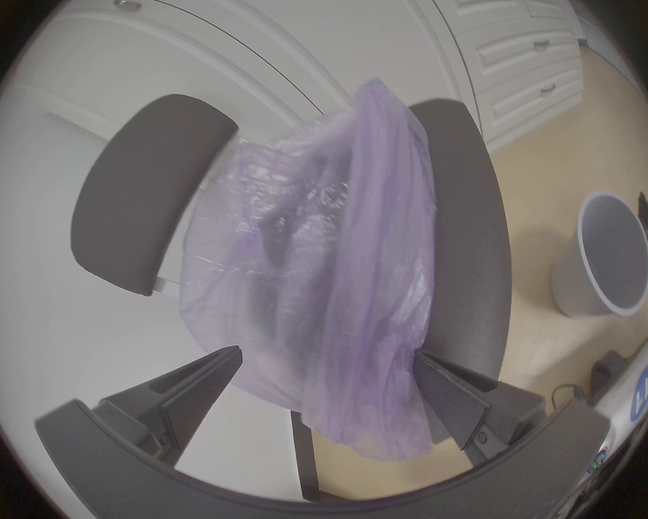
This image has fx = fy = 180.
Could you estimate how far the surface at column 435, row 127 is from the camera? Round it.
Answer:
Its depth is about 16 cm.
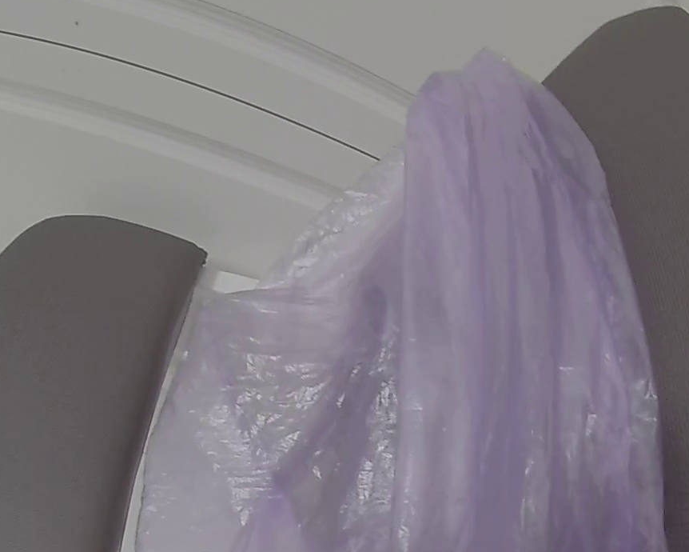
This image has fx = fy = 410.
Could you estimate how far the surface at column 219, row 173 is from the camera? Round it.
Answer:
Its depth is about 44 cm.
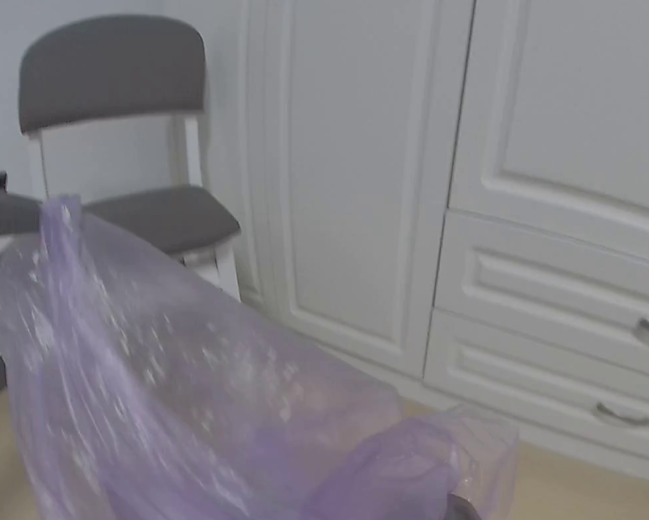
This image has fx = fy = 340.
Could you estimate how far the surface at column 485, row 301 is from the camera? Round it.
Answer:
Its depth is about 53 cm.
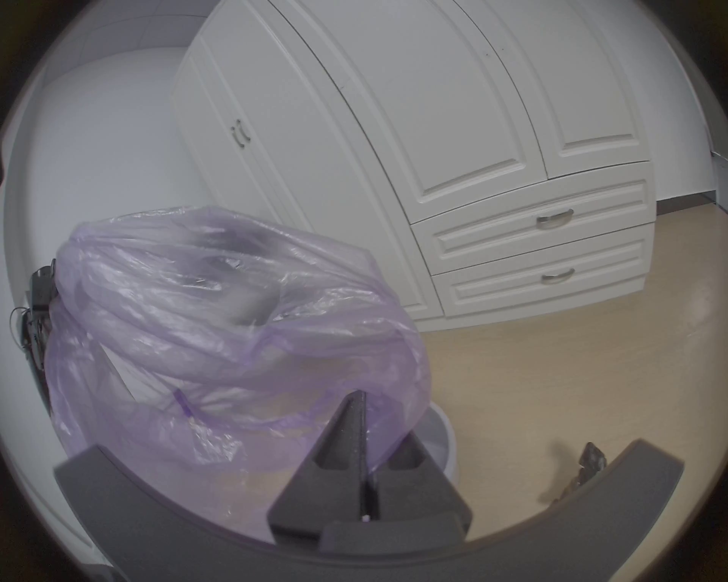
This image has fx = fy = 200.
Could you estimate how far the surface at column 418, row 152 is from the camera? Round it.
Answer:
Its depth is about 43 cm.
